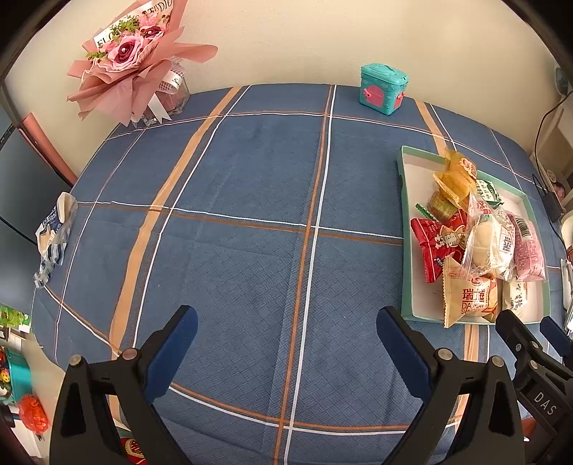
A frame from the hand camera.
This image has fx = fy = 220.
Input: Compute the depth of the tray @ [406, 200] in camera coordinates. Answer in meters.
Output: 0.225m
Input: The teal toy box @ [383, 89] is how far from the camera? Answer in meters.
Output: 0.290m
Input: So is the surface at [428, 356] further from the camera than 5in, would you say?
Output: No
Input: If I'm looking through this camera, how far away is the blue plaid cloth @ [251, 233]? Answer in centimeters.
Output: 25.1cm
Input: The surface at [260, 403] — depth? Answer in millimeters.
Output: 173mm
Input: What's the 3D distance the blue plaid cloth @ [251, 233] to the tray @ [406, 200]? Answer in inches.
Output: 7.3in
